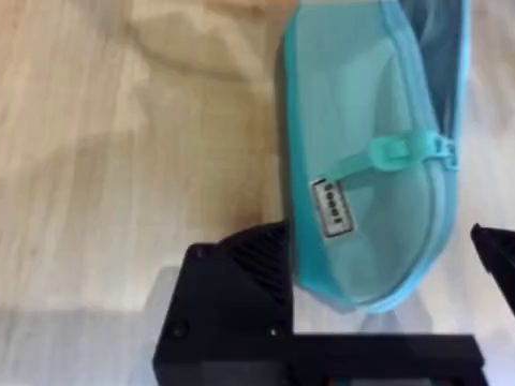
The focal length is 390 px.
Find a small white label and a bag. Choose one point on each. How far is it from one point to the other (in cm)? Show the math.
Small white label: pixel (332, 203), depth ≈ 21.4 cm
Bag: pixel (377, 54), depth ≈ 20.7 cm
Offset in the image plane ≈ 8.2 cm
Depth offset = 21.4 - 20.7 = 0.7 cm
Distance = √(offset in the image plane² + depth offset²) = √(8.2² + 0.7²) = 8.2 cm
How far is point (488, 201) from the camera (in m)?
0.32
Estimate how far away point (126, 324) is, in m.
0.20
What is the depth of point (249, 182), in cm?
24.5
